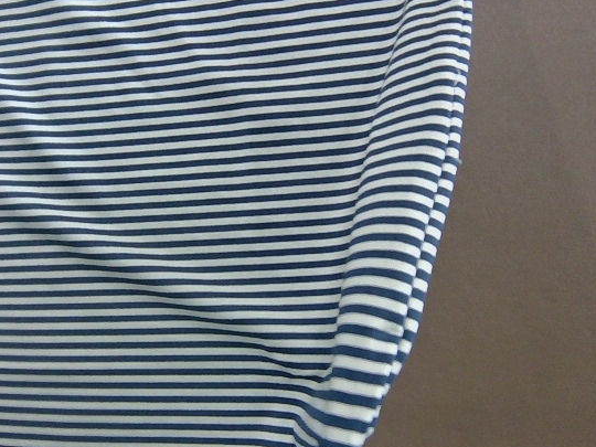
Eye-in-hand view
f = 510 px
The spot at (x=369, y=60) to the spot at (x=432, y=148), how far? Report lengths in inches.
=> It's about 2.4 inches.
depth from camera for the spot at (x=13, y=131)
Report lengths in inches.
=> Maybe 9.7 inches.
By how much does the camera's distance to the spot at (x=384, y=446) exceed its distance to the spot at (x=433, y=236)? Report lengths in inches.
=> The spot at (x=384, y=446) is 1.5 inches farther back.
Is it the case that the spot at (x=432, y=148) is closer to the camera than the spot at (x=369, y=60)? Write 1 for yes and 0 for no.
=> 1
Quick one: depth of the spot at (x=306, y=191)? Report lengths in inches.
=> It's 9.0 inches away.
